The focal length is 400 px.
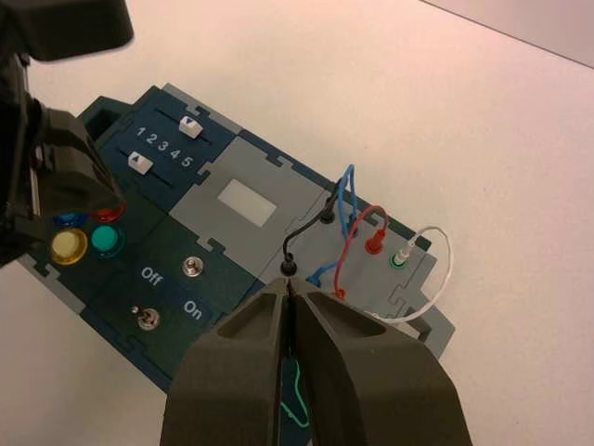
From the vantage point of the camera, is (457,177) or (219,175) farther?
(457,177)

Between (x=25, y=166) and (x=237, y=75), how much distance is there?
36.3cm

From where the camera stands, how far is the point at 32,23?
0.15 m

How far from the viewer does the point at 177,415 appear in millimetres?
68

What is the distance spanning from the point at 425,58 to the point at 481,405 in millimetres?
413

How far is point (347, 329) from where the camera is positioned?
95 millimetres

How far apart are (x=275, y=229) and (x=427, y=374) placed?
0.881ft

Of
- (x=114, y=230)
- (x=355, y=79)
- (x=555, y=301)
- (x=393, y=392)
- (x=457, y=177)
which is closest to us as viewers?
(x=393, y=392)

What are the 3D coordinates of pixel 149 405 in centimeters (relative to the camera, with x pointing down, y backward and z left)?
(17.1, -35.8, 13.8)

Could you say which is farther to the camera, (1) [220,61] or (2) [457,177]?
(1) [220,61]

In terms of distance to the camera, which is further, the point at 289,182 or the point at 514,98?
the point at 514,98

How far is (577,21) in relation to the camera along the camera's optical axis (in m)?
0.49

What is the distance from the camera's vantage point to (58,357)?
37.2 cm

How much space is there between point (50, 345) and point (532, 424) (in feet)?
1.50

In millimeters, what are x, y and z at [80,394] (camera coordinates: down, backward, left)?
(164, -360, 207)

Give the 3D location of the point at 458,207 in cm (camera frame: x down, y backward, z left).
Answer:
(-1.7, -44.5, -17.6)

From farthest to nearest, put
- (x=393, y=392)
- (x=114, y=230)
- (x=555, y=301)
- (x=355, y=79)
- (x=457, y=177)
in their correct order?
1. (x=355, y=79)
2. (x=457, y=177)
3. (x=555, y=301)
4. (x=114, y=230)
5. (x=393, y=392)

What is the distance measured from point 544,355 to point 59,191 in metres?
0.43

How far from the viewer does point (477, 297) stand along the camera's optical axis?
40.7 centimetres

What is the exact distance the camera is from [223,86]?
0.50m

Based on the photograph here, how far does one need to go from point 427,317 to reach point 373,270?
5.6 centimetres

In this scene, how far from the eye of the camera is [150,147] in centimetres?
36.5

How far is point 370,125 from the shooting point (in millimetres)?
485
